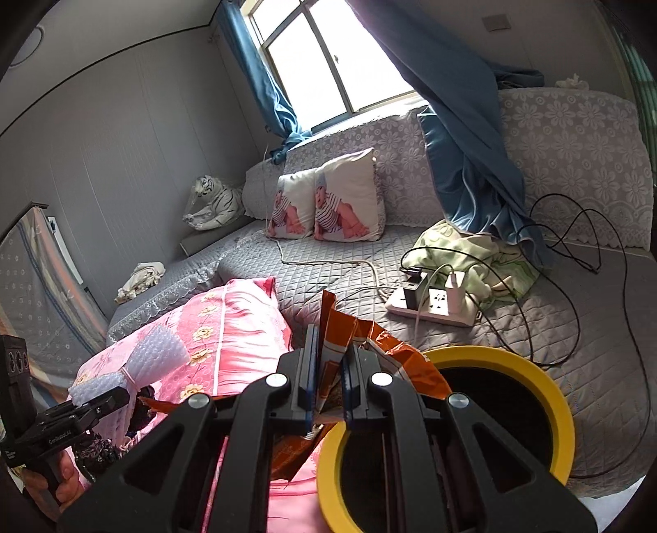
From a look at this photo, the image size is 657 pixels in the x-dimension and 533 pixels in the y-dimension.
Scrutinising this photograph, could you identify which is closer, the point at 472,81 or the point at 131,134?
the point at 472,81

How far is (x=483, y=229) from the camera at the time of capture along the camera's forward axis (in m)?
0.528

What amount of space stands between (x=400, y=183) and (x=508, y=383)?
879 mm

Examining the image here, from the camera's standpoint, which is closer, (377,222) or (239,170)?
(377,222)

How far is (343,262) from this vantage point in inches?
34.12

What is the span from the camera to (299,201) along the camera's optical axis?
1.298 m

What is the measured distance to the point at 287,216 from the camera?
1.334 meters

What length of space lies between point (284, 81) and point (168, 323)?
2194 millimetres

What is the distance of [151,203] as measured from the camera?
1.942 m

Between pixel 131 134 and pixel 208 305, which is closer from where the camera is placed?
pixel 208 305

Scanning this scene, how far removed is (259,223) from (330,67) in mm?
1383

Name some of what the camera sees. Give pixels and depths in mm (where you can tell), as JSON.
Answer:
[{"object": "orange snack wrapper", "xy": [382, 349]}, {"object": "foam", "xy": [136, 361], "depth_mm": 182}, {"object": "green cloth", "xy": [501, 265], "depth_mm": 476}, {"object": "yellow bin", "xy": [546, 394]}]

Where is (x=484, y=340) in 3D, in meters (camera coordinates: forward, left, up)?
(0.370, -0.276, -0.131)

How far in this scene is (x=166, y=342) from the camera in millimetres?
213

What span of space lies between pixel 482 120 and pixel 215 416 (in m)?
0.826

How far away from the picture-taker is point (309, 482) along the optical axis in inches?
8.59

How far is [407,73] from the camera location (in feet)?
2.181

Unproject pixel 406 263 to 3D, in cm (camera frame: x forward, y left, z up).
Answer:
(63.2, -20.2, 0.9)
